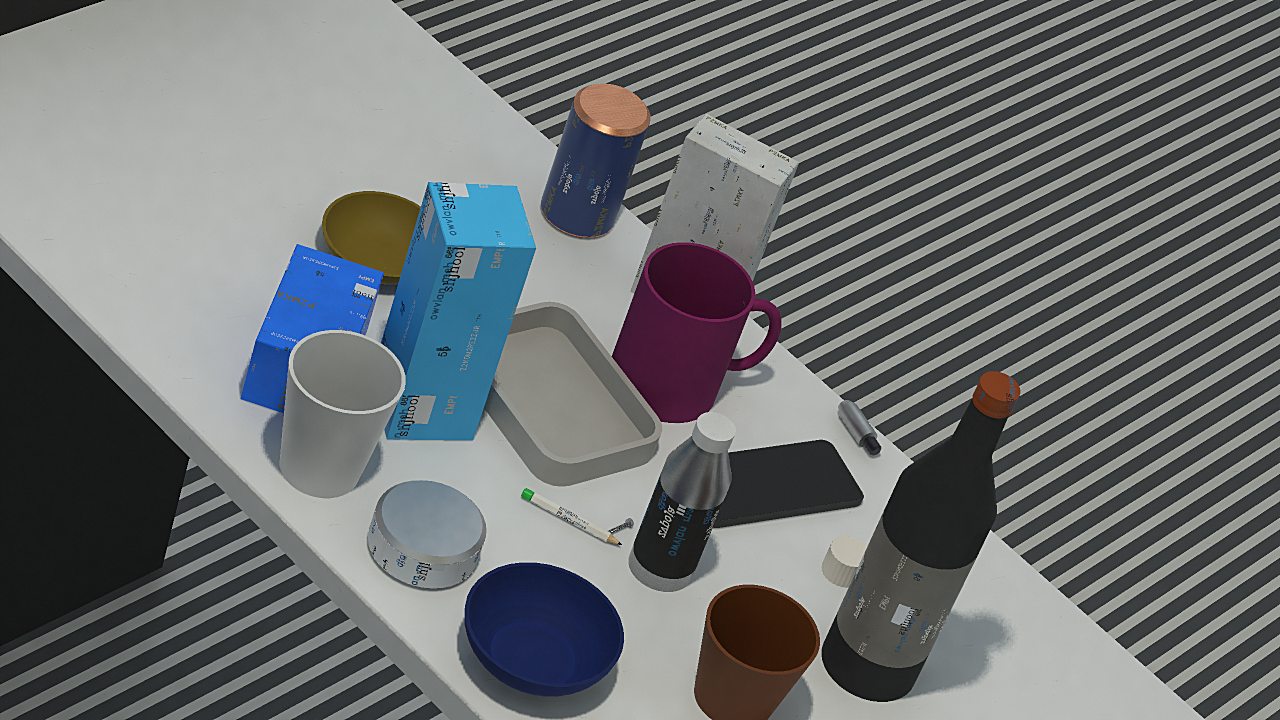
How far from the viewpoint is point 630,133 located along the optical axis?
2.695 m

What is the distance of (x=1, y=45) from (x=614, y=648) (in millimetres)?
789

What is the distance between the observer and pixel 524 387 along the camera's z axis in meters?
2.613

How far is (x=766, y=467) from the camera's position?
102.86 inches

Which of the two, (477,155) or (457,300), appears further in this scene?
(477,155)

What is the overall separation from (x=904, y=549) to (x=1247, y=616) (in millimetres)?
1708

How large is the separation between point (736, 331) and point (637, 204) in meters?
1.664

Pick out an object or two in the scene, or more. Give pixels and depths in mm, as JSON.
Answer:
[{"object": "bottle", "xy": [920, 554], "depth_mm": 2364}, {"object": "bowl", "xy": [542, 629], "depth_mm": 2426}]

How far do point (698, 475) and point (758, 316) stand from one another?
1.732 m

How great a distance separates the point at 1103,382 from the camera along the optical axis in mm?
4229

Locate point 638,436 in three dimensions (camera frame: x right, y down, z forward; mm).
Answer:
(-1, 61, 2607)

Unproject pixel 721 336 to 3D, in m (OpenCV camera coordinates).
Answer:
(0.064, -0.019, 2.576)

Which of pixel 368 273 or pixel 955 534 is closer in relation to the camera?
pixel 955 534

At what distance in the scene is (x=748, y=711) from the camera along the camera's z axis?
2.391 m

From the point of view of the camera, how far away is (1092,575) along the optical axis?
3.957 meters

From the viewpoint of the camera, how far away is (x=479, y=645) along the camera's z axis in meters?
2.349

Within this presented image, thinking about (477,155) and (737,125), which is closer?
(477,155)

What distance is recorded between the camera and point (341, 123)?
2.795 metres
